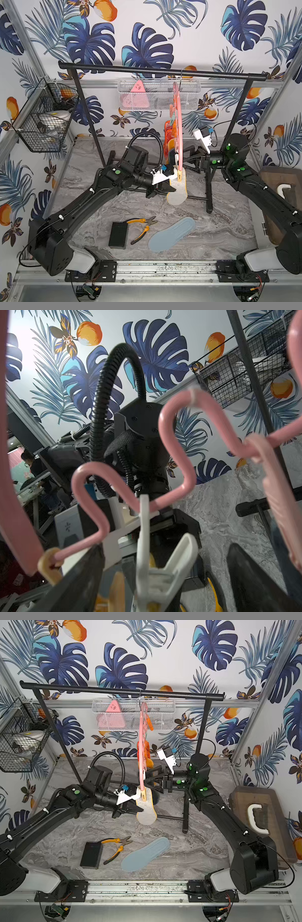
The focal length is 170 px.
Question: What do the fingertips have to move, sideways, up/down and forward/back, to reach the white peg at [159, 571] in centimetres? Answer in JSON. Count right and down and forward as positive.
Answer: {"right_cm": -0.4, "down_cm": 0.8, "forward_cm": -0.4}

